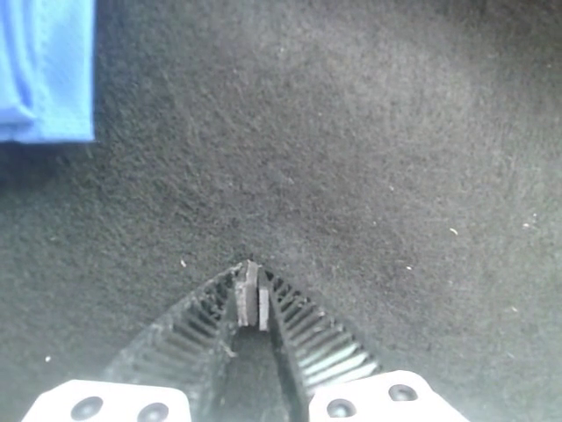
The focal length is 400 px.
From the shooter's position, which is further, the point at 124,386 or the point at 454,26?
the point at 454,26

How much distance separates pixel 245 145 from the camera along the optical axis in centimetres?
12.2

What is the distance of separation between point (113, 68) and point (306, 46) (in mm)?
57

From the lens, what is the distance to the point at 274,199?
124 mm

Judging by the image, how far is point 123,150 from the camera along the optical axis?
0.397ft

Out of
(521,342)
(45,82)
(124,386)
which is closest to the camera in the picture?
(124,386)

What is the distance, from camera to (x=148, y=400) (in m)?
0.076

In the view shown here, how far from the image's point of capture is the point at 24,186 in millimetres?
122

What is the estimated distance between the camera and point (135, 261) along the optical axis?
12.6 cm

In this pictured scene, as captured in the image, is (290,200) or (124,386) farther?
(290,200)

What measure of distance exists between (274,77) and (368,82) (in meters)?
0.028

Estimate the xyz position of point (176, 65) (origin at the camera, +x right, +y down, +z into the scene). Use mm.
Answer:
(-29, -41, 118)

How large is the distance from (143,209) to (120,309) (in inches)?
1.30

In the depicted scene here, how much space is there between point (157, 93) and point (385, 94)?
2.67 inches

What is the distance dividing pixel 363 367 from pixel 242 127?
7.4 cm

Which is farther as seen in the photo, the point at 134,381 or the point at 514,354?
the point at 514,354

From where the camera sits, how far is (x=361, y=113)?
120 millimetres

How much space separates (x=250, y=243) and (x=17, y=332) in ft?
0.260

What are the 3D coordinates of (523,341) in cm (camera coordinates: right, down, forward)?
(8.2, 4.5, 13.2)

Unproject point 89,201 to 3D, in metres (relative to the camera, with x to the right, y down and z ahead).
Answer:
(-0.057, -0.001, 0.123)

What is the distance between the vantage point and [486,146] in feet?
0.405

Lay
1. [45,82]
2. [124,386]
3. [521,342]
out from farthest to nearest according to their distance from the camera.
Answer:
[521,342]
[45,82]
[124,386]

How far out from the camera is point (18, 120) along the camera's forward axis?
0.102 metres
